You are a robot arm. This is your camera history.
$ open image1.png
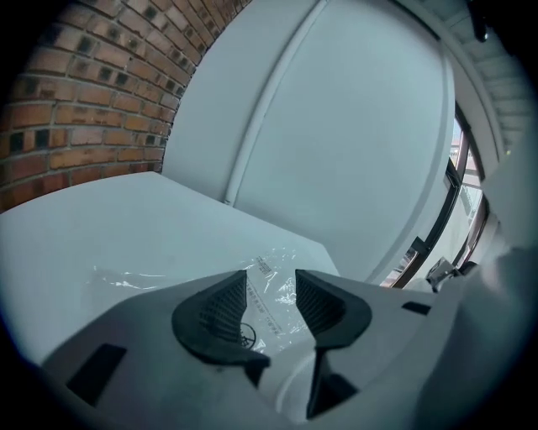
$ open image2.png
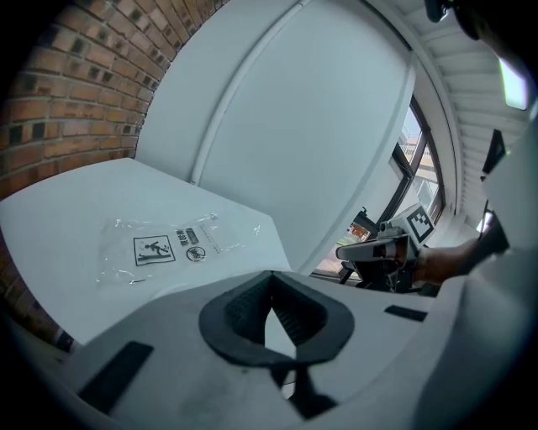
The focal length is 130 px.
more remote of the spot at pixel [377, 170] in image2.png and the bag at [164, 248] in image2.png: The spot at pixel [377, 170] in image2.png.
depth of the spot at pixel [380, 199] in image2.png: 126.6 cm.
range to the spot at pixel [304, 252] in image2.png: 89.1 cm.
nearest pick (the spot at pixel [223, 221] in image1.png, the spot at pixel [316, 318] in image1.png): The spot at pixel [316, 318] in image1.png.
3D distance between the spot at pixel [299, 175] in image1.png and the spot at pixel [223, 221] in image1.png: 33.2 cm.
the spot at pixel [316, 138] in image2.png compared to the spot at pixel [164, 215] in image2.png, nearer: The spot at pixel [164, 215] in image2.png.
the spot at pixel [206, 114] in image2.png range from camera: 46.4 cm.
